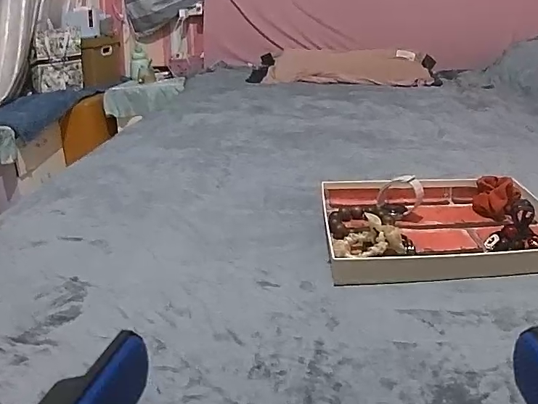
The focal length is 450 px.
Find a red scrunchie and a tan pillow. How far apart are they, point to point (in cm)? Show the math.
Red scrunchie: pixel (498, 195), depth: about 64.5 cm
Tan pillow: pixel (349, 66), depth: about 185.2 cm
Difference in the image plane: about 58.4 cm
Depth difference = 185.2 - 64.5 = 120.7 cm
Straight-line distance = sqrt(difference in the image plane^2 + depth difference^2) = sqrt(58.4^2 + 120.7^2) = 134.1 cm
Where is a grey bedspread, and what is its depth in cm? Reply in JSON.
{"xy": [255, 377], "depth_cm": 36.2}
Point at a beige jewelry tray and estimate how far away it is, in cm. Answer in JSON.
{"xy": [458, 269], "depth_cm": 50.1}
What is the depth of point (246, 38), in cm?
201.2
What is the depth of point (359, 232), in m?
0.576
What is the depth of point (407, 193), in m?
0.715
